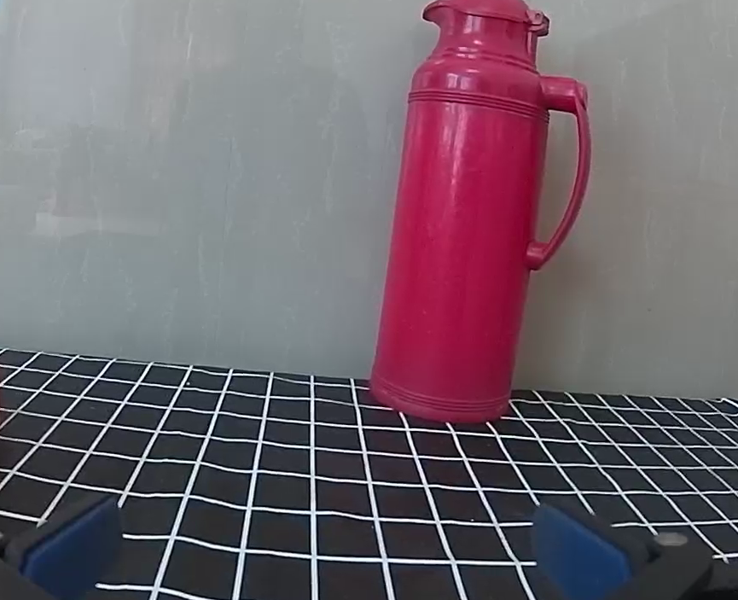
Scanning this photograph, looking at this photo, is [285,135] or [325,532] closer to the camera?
[325,532]

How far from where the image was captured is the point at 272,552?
12.73 inches

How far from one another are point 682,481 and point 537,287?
0.268 meters

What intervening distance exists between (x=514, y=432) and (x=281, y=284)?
268mm

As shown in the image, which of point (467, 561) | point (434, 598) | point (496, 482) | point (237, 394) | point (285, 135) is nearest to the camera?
point (434, 598)

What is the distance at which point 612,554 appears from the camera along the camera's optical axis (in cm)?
9.1

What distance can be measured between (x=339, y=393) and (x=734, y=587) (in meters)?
0.517

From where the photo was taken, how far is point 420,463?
459 millimetres

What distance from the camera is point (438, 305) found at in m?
0.543

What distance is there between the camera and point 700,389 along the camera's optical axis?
715 mm

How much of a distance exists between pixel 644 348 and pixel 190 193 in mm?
531

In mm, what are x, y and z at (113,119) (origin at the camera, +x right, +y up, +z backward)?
(-252, 184, -582)

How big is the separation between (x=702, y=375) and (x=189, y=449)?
0.615 metres

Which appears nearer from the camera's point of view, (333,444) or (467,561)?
(467,561)

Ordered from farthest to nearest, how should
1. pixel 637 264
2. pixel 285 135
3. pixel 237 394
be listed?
pixel 637 264 > pixel 285 135 > pixel 237 394

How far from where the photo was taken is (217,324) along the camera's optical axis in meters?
0.632

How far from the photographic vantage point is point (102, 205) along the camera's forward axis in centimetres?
59.6

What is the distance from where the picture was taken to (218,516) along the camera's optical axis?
0.350 metres

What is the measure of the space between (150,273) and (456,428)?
336mm

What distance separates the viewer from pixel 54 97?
56.9cm

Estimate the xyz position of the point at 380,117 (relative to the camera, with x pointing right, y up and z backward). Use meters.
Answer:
(0.013, 0.182, -0.614)

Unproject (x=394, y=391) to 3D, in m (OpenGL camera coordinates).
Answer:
(0.023, -0.081, -0.564)

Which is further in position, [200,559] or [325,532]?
[325,532]
